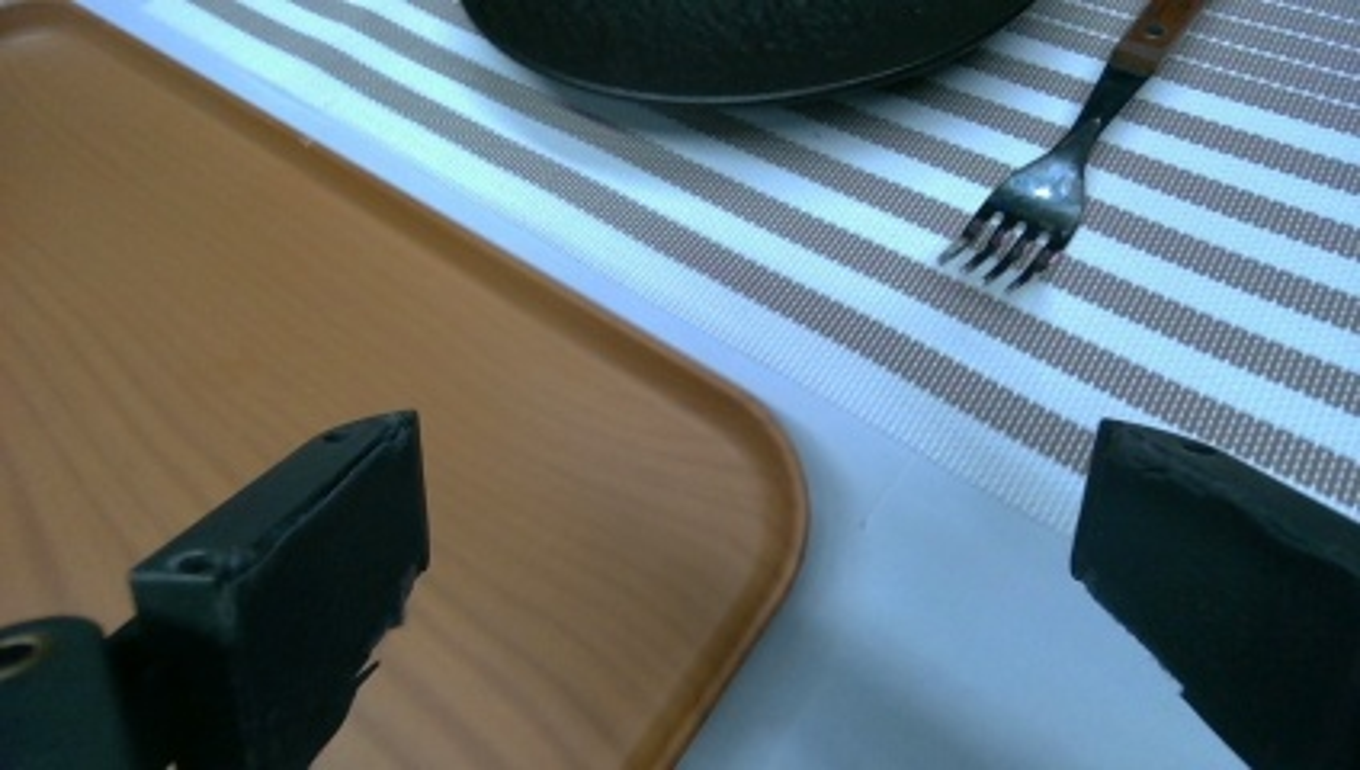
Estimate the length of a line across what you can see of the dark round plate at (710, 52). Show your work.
Real size ≈ 13.3 cm
Edge pixels: (508, 51), (963, 51)
Apparent size = 963 - 508 = 455 px
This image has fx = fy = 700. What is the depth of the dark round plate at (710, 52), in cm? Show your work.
Distance = focal length × real size / apparent size = 700 × 13.3 / 455 = 20.5 cm
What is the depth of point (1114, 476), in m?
0.084
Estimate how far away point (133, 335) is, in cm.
19.6
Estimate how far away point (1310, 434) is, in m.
0.149
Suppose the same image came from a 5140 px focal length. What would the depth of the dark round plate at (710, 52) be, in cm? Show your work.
Distance = focal length × real size / apparent size = 5140 × 13.3 / 455 = 150.2 cm
